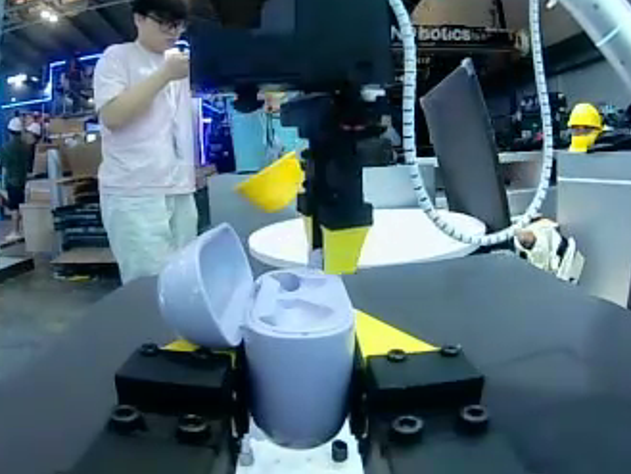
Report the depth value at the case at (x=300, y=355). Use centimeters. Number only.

9

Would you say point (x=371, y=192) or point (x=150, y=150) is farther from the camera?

point (x=371, y=192)

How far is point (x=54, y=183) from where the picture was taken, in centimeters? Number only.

300

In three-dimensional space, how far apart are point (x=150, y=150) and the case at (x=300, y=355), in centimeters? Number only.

126

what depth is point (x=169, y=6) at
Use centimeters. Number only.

113

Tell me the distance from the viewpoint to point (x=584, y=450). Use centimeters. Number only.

20

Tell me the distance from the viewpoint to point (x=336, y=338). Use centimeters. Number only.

9

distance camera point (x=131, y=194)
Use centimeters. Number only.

120

